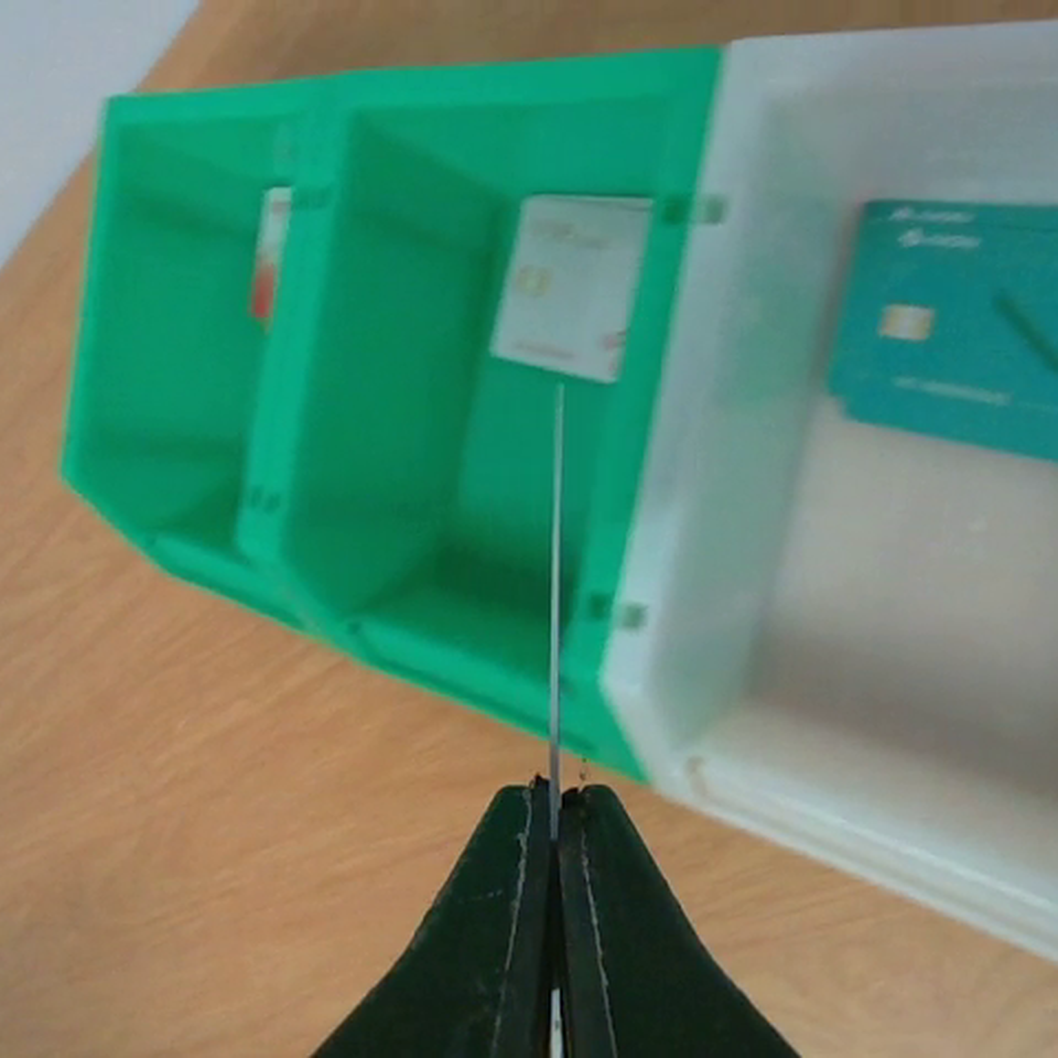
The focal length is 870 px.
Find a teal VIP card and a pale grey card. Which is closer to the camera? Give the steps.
Teal VIP card: at (1052, 340), depth ≈ 20.7 cm
Pale grey card: at (576, 289), depth ≈ 28.1 cm
Compare the depths: 20.7 < 28.1
Closer: teal VIP card
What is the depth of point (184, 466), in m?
0.35
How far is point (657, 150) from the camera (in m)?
0.22
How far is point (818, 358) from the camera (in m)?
0.24
